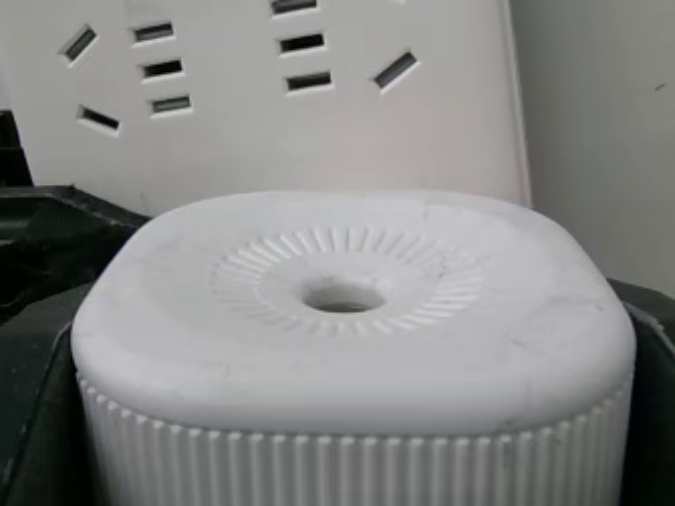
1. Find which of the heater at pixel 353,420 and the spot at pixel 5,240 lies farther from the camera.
The spot at pixel 5,240, I'd say.
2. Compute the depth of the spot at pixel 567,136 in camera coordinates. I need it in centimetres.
Close to 17.0 centimetres.
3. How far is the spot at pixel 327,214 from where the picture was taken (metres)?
The spot at pixel 327,214 sits about 0.105 metres away.
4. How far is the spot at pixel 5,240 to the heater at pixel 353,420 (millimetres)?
~86 millimetres
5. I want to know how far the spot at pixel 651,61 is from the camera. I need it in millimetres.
156 millimetres or so.
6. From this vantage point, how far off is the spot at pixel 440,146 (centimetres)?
About 12.4 centimetres from the camera.
